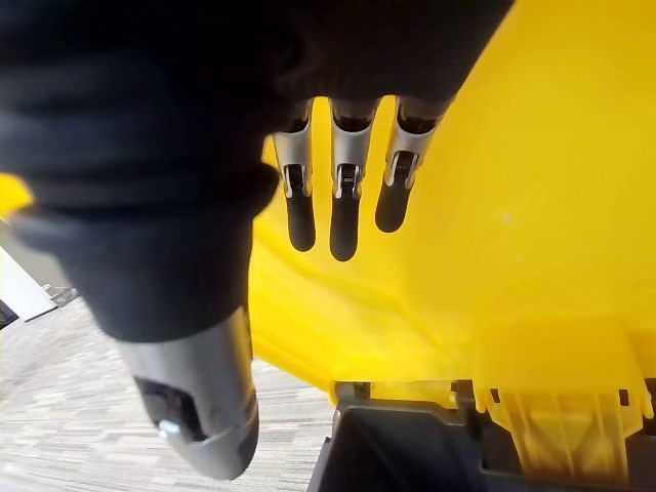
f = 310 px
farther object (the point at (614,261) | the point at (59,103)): The point at (614,261)
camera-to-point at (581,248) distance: 155 mm
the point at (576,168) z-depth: 137 mm
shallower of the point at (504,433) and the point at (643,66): The point at (643,66)
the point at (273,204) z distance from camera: 170 mm
